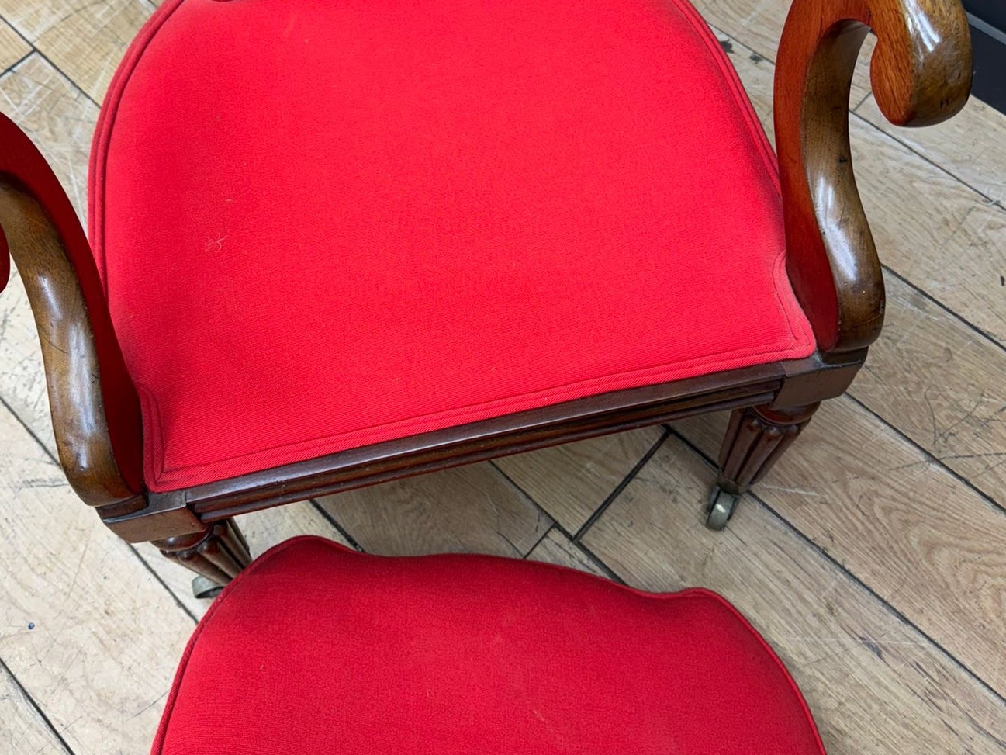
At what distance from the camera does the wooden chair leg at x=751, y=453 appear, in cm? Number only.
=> 114.2
